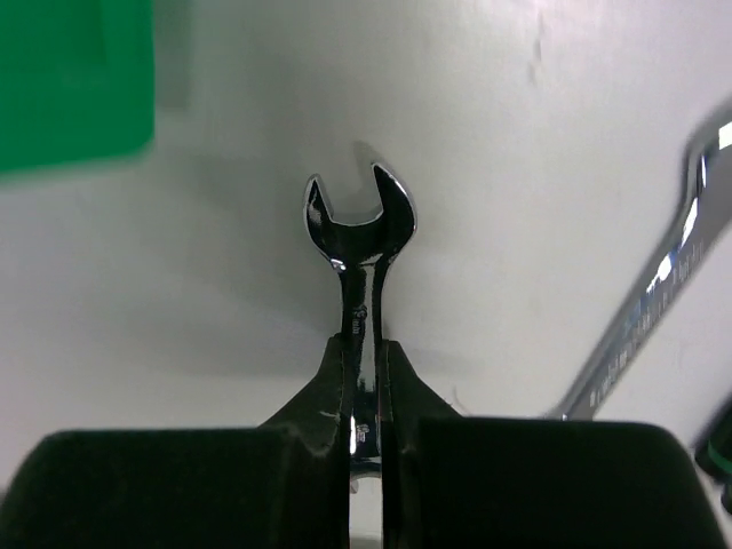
The camera sees the silver wrench at (360, 229) at a depth of 12.5 cm.
The distance from the camera to pixel (143, 523) comes out to 3.0 cm.
Going straight from the silver wrench at (360, 229) to pixel (469, 262) covers 3.5 cm.
The range from the camera to pixel (212, 344) is 15.4 cm.
Of pixel (469, 262) and pixel (356, 121), the more remote from the camera is pixel (469, 262).
The segment joining pixel (143, 523) and pixel (316, 203) has a length of 9.7 cm.
Between pixel (316, 203) and pixel (93, 86), the more distant from the lens is pixel (316, 203).
